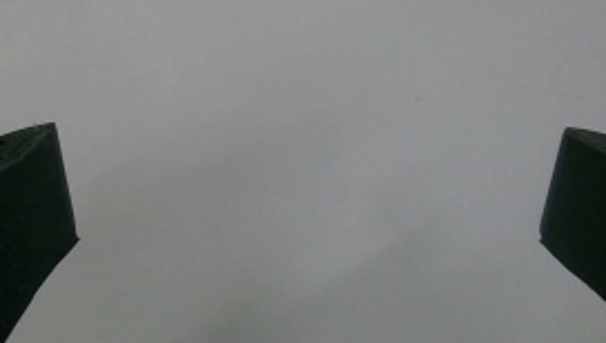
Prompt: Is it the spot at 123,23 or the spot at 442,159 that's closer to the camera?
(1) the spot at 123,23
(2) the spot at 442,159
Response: 2

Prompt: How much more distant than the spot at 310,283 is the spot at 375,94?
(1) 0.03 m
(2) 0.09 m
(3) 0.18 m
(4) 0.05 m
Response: 4

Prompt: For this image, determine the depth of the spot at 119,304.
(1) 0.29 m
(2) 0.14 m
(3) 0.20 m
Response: 2

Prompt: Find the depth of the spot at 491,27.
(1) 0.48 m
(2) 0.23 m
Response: 2

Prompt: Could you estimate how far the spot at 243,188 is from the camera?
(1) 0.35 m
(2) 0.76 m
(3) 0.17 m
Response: 3

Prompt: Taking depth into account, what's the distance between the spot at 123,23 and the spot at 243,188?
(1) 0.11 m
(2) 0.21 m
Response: 1

